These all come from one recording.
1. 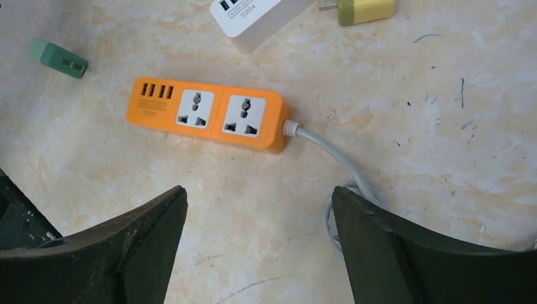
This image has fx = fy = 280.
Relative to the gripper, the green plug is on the left.
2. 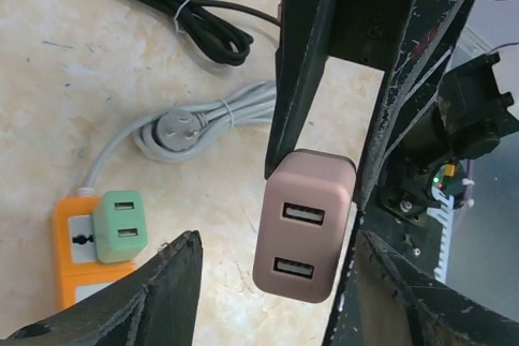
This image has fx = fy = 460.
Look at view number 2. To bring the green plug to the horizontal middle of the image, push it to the right.
